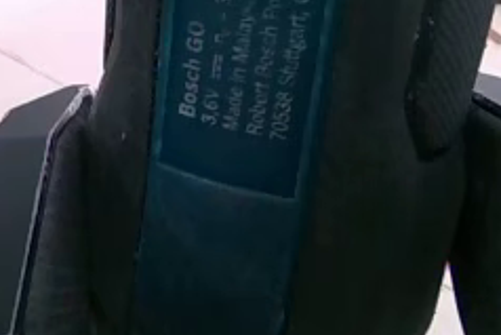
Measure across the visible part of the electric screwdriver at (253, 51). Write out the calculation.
Real size ≈ 3.2 cm
Edges: (108, 40), (475, 69)
Size in pixels = √((475 - 108)² + (69 - 40)²) = 368 px
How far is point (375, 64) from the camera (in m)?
0.067
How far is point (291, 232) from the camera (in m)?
0.073
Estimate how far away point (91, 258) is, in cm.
8.5
